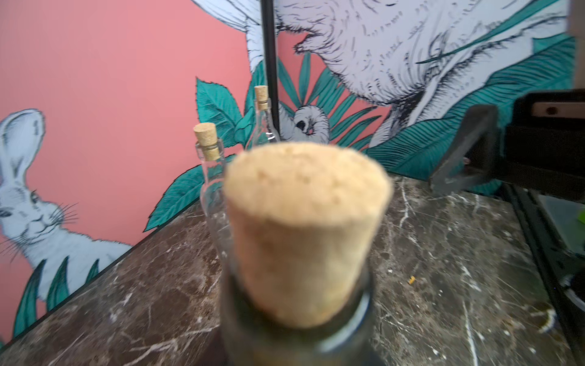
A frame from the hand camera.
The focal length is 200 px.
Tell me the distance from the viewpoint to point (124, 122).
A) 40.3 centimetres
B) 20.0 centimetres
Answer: A
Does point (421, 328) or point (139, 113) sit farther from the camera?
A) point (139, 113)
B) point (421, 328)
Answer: A
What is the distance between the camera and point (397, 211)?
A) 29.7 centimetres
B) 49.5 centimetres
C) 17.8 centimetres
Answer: B
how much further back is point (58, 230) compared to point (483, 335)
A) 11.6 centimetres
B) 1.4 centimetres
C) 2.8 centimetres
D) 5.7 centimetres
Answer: D
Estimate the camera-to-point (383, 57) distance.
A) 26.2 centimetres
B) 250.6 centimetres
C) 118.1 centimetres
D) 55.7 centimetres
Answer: D
